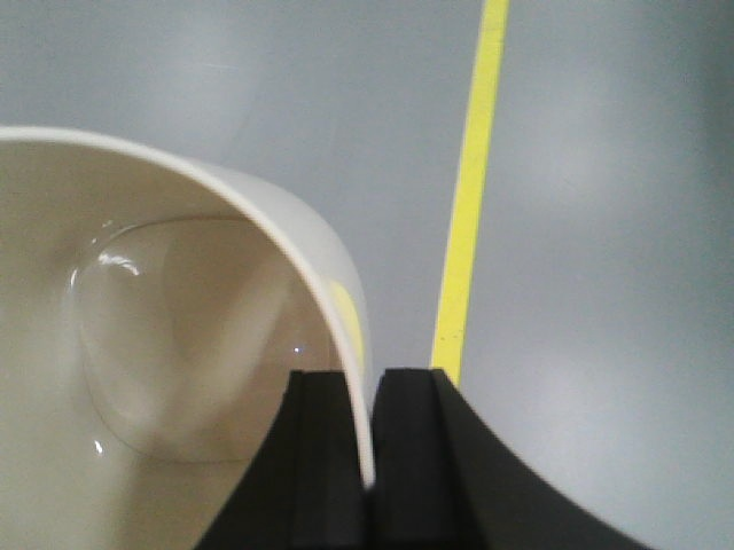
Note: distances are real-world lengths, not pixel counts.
Measured point to point, the point at x=108, y=201 and the point at x=719, y=376 are 129.5 centimeters apart.
From the point at x=373, y=531 to the glossy cream-white plastic bin near x=172, y=343 it is 14.0 centimeters.
The distance from the camera to the glossy cream-white plastic bin near x=172, y=343 is 20.2 centimeters.
The camera is separated from the smooth grey floor near x=619, y=228 by 123.9 centimeters.
Of the point at x=696, y=426 and the point at x=174, y=440, the one in front from the camera's view is the point at x=174, y=440.
Along the camera's viewing axis, the point at x=108, y=201 is 15.4 centimeters out.
